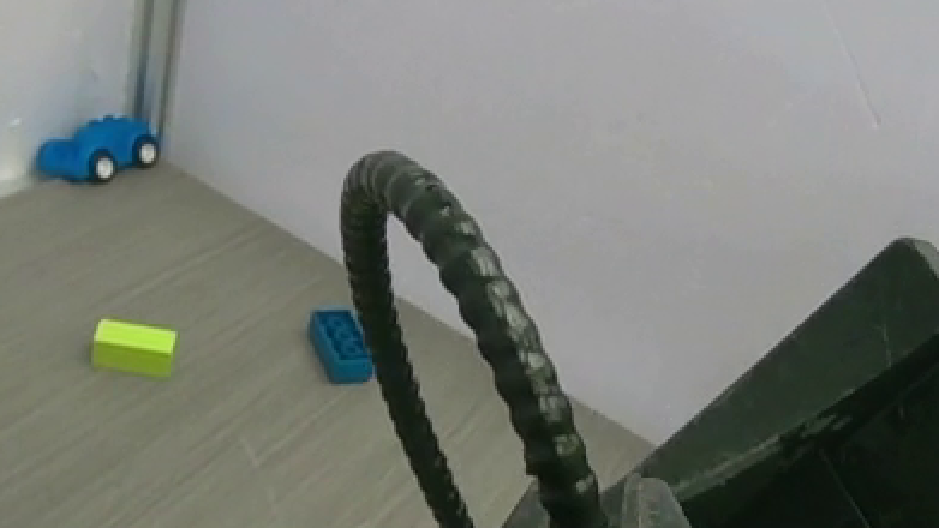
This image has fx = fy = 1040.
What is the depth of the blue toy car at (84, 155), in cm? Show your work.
Physical size ≈ 9.5 cm
Endpoints: (41, 171), (152, 132)
Apparent size = sqrt((152 - 41)^2 + (171 - 132)^2) = 118 px
Distance = focal length * physical size / apparent size = 1040 * 9.5 / 118 = 83.7 cm
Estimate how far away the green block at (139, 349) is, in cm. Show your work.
Physical size ≈ 5.0 cm
Endpoints: (95, 342), (171, 354)
Apparent size = sqrt((171 - 95)^2 + (354 - 342)^2) = 77 px
Distance = focal length * physical size / apparent size = 1040 * 5.0 / 77 = 67.5 cm
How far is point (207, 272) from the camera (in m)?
0.84
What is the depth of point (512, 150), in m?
0.84
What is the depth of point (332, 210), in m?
0.93
